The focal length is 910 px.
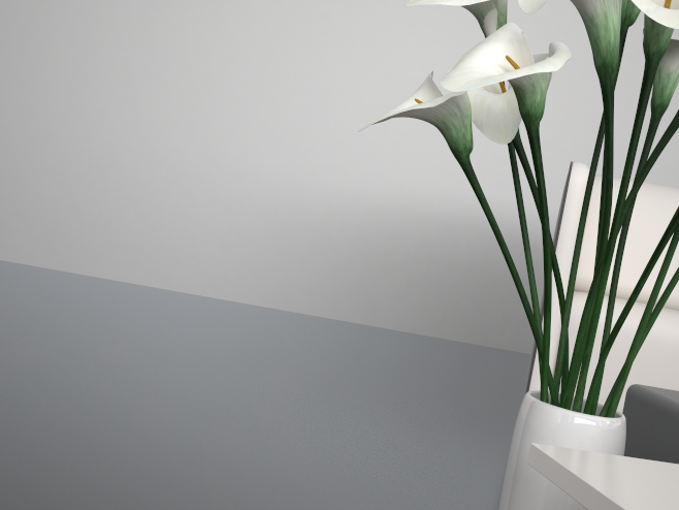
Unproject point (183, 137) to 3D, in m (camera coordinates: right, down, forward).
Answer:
(-0.62, -0.46, 3.59)

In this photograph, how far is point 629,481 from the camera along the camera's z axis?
2.10 feet

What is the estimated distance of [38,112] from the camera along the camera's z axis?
11.4ft

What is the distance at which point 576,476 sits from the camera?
63cm

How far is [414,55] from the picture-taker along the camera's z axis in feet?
12.2

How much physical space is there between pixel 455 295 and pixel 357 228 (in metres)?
0.51

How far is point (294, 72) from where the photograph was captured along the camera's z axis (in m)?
3.65

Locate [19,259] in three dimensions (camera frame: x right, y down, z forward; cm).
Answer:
(-122, 1, 353)

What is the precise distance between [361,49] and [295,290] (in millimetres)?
1026

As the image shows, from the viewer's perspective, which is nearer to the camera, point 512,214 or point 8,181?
point 8,181

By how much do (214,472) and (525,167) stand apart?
33.0 inches

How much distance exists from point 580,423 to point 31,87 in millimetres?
3053

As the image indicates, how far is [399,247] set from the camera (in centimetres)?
379

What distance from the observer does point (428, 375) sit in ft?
9.41

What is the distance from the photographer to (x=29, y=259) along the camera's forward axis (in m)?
3.53

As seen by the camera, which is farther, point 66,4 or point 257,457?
point 66,4

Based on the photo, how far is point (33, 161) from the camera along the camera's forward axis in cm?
350

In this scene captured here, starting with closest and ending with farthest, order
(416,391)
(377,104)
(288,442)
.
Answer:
(288,442)
(416,391)
(377,104)

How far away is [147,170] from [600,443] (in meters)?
2.92

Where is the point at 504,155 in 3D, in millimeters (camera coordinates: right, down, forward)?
(703, -425, 3837)

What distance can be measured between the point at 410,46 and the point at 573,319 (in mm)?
2069

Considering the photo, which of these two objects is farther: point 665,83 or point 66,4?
point 66,4

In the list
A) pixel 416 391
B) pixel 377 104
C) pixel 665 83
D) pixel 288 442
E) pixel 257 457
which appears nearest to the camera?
pixel 665 83
